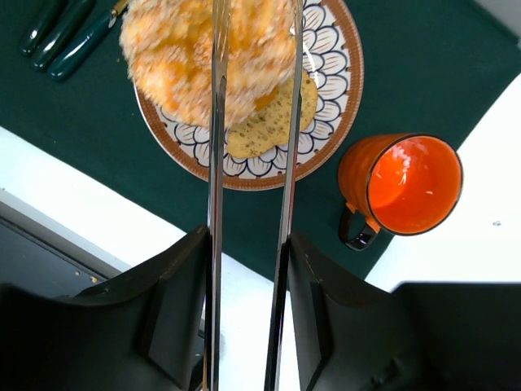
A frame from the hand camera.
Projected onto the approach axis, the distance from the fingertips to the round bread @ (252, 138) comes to 15.7cm.
